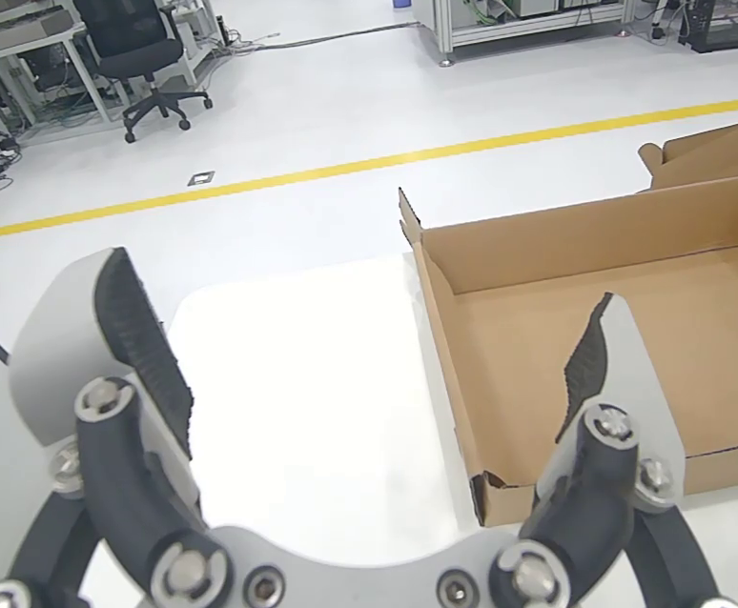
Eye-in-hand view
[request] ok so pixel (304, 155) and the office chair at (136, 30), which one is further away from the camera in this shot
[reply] The office chair at (136, 30) is the farther one.
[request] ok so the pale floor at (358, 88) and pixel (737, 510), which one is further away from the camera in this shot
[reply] The pale floor at (358, 88) is the farther one.
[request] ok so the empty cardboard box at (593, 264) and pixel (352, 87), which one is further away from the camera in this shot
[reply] Pixel (352, 87) is the farther one.
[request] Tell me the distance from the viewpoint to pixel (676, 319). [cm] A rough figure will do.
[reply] Roughly 37cm from the viewpoint.
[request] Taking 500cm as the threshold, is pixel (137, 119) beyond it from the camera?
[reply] No.
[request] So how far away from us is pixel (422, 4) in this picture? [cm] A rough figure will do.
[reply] I'd estimate 289cm.
